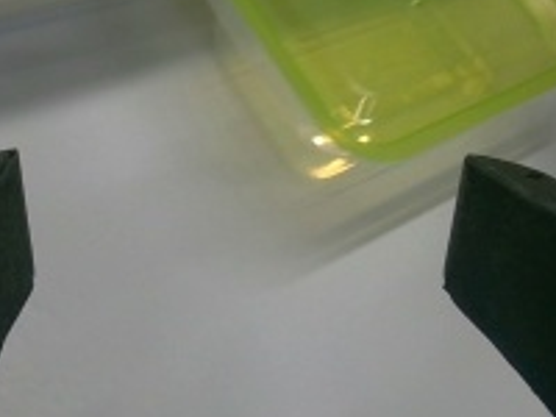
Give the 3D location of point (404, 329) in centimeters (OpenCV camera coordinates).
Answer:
(4.6, 4.6, 23.5)

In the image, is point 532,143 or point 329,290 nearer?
point 329,290

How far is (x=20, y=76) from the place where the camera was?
8.82 inches

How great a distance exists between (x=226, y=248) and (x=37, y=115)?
88mm

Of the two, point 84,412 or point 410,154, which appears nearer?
point 84,412

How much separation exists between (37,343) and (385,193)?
0.495ft

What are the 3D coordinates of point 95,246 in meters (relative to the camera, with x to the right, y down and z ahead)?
(-0.064, 0.013, 0.206)

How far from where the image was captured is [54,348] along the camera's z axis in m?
0.19

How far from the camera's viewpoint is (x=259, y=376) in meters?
0.21

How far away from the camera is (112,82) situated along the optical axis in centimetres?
23.7

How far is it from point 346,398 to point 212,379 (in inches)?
1.89

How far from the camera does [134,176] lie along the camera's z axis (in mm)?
223

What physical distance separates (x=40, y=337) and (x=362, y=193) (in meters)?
0.14

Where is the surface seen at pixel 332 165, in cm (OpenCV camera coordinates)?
(2.2, -1.8, 25.8)

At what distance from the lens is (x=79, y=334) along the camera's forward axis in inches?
7.54

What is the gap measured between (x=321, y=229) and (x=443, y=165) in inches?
2.84

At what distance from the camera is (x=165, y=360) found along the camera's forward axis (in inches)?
7.80

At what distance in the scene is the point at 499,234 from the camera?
0.328ft

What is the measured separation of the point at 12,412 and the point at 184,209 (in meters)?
0.09

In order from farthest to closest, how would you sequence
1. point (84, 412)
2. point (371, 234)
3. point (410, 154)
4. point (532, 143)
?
point (532, 143) → point (371, 234) → point (410, 154) → point (84, 412)

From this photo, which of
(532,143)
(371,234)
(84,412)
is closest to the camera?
(84,412)

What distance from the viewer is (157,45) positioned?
25.3 centimetres
